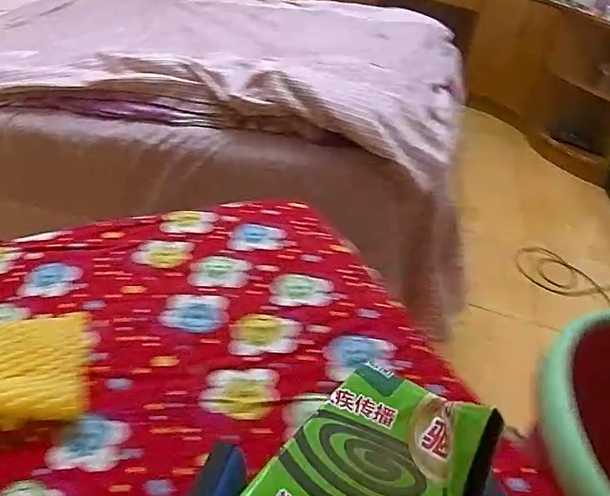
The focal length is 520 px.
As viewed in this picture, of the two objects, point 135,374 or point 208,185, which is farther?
point 208,185

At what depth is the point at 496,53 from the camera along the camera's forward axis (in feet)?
8.822

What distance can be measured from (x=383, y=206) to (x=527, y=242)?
3.365ft

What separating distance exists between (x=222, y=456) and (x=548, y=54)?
292.0 cm

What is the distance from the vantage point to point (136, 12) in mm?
1725

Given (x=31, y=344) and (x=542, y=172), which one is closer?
(x=31, y=344)

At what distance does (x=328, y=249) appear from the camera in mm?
398

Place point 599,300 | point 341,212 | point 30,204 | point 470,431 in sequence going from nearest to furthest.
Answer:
point 470,431, point 341,212, point 30,204, point 599,300

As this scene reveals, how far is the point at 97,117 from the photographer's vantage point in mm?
933

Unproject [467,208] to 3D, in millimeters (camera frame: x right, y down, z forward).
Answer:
(579, -151, 1786)

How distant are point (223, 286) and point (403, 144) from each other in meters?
0.539

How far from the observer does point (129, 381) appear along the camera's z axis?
0.877ft

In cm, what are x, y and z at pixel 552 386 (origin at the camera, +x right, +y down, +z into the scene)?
(14.4, 7.8, 26.7)

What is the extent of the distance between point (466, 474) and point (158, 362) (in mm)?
226

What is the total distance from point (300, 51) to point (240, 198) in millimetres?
523

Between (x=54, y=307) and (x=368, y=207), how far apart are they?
1.972 ft

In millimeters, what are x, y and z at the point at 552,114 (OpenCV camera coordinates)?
(1299, -759, 2474)

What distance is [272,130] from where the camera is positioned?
0.872 metres

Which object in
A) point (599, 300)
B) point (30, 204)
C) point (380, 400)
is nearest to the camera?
point (380, 400)

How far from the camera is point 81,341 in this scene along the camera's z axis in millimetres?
269

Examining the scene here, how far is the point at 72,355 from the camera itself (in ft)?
0.850

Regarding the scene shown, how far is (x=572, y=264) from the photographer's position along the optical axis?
1.553 m

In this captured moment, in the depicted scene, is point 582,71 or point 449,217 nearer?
point 449,217
